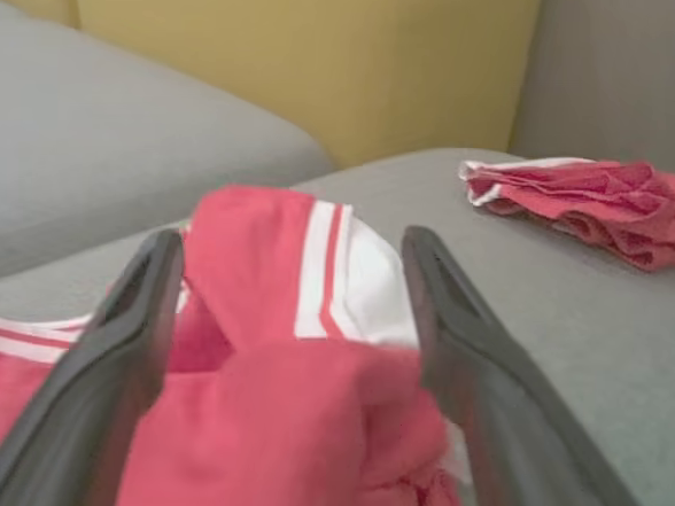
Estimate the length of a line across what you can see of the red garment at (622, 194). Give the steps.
Actual size: about 5.9 cm
Edges: (605, 248), (633, 163)
Size in pixels = sqrt((633 - 605)^2 + (248 - 163)^2) = 89 px
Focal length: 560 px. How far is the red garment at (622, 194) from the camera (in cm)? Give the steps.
Depth = focal length * actual size / size in pixels = 560 * 5.9 / 89 = 37.1 cm
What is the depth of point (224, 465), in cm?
13.3
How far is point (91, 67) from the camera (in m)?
0.877
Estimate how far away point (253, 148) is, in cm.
64.6
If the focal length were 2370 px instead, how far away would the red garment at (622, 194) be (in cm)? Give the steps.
Depth = focal length * actual size / size in pixels = 2370 * 5.9 / 89 = 157.1 cm
